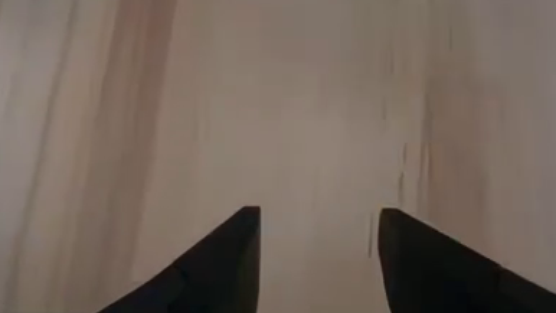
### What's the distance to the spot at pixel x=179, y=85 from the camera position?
20.0 cm

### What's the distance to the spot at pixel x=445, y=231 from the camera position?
17.0 cm

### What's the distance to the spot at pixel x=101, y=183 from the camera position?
19.5 cm

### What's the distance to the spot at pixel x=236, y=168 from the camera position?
18.8 cm

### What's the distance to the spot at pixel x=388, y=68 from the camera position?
18.8 cm

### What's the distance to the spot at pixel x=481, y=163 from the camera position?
17.4 cm

